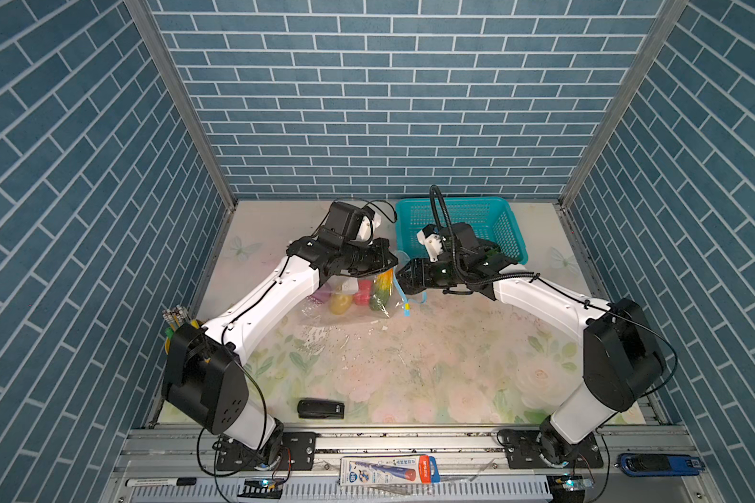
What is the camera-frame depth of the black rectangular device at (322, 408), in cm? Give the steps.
Edge pixels: (298, 408), (345, 408)
Actual size ≈ 10.4 cm
Apparent size = 345 - 298 = 47 px
Focal length ≈ 350 px
Distance from the camera = focal length * actual size / apparent size = 350 * 10.4 / 47 = 77.4 cm
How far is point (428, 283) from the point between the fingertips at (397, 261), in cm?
8.7
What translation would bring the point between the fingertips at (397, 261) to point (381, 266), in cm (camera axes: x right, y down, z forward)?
-3.5, 0.1, -10.5
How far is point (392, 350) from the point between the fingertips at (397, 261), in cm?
25.2
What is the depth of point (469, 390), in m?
0.840
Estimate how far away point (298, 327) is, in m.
0.933
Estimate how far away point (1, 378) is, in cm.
51.6
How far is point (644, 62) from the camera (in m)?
0.881
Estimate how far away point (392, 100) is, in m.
0.972
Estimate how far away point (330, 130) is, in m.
1.049
